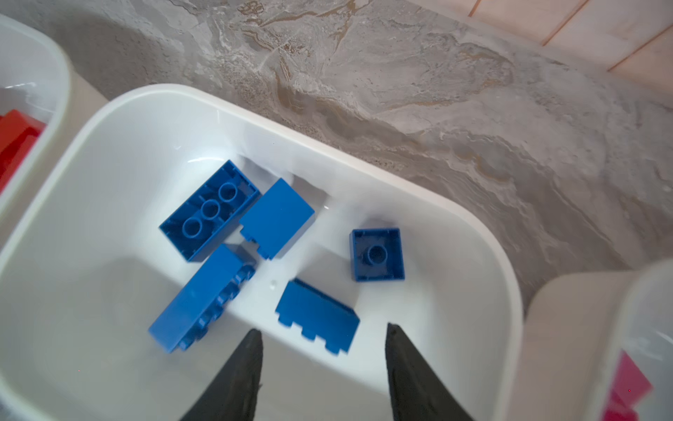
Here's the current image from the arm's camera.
As seen in the photo, from the gripper the square blue brick at (281, 215) is off to the left.
Shifting the square blue brick at (281, 215) onto where the small blue brick at (326, 319) is means going, along the camera's axes, 2.8 cm to the right, 5.7 cm down and 1.2 cm back.
